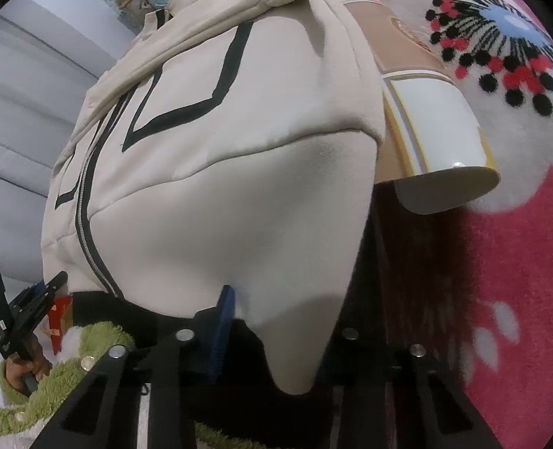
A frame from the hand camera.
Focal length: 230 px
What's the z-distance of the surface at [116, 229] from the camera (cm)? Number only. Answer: 13.8
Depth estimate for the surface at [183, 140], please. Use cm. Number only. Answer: 12.3
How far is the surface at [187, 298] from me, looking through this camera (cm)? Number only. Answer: 11.3
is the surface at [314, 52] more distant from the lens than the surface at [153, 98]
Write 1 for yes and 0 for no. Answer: 0
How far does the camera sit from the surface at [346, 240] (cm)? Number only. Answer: 6.5
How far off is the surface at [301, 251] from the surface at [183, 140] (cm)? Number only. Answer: 9.8
